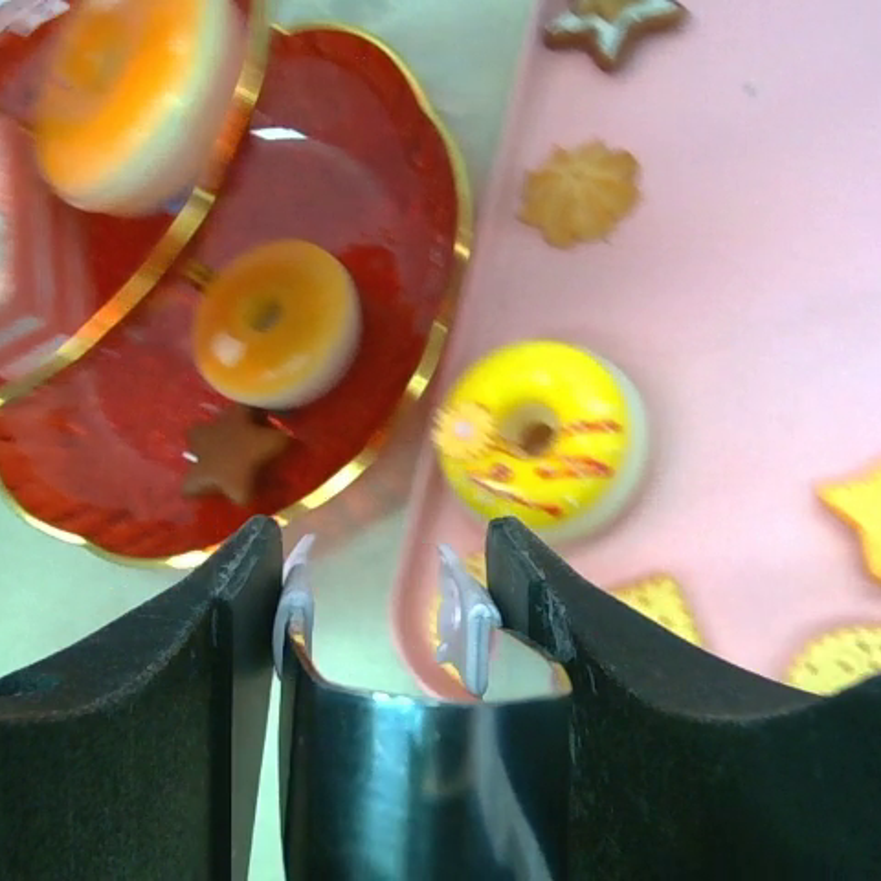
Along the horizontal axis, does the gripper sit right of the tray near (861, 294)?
no

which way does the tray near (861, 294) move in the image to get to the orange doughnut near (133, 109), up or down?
up

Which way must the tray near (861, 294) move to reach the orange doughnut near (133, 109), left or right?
left

